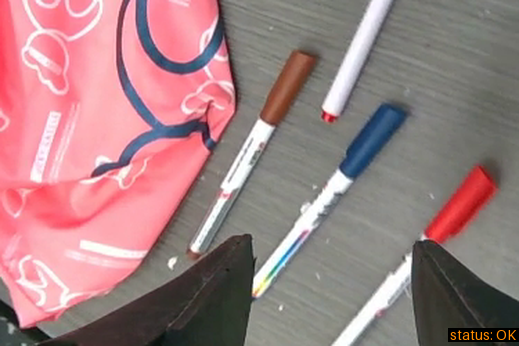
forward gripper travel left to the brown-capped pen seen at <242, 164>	0.112 meters.
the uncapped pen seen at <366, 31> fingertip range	0.135 meters.
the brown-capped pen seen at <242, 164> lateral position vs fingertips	Left by 0.049 meters.
